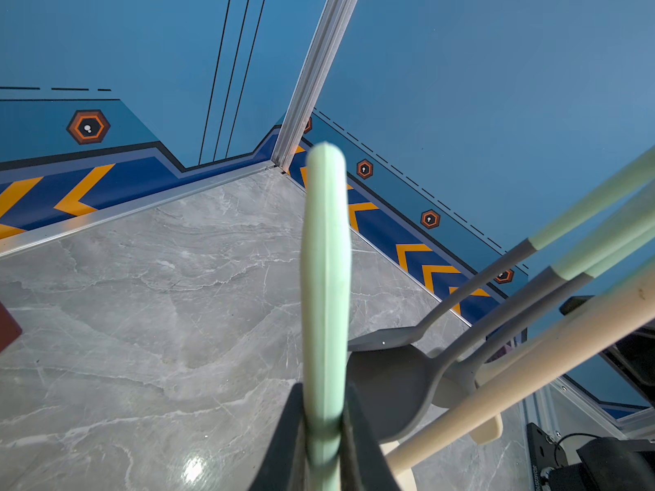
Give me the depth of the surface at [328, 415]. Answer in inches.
2.9 in.
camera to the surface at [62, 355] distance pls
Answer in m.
0.271 m.
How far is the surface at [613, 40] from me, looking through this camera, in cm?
43.5 cm.
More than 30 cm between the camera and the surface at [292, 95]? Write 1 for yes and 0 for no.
1
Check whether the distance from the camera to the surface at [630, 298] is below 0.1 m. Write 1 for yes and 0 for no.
0
